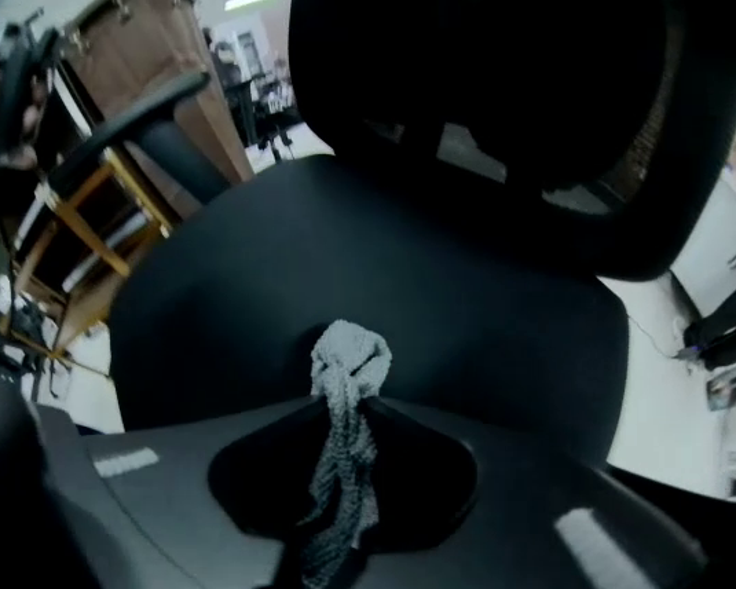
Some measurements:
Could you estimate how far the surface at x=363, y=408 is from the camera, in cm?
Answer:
Approximately 9.4 centimetres.
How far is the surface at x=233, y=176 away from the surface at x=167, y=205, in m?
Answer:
Around 0.227 metres.
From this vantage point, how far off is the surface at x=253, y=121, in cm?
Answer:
75.4 centimetres.
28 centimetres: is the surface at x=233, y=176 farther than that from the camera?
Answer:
Yes.
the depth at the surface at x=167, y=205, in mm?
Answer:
The depth is 440 millimetres.
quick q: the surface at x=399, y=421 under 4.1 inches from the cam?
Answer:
Yes.
